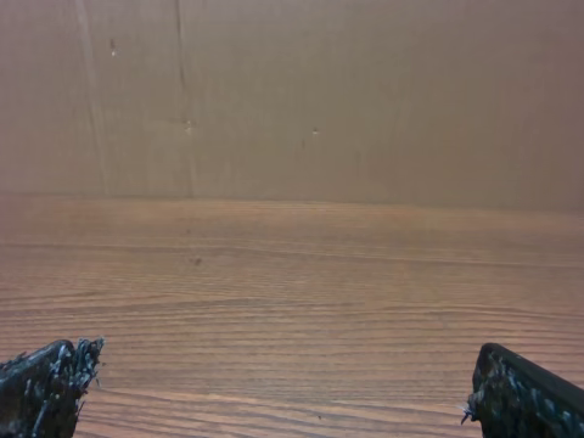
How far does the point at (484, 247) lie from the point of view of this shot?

51.5 cm

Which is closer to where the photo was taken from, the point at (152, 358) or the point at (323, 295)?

the point at (152, 358)

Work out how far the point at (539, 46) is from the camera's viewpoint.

53.3 cm

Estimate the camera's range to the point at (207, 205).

61.7 cm

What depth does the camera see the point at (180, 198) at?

64.1 cm

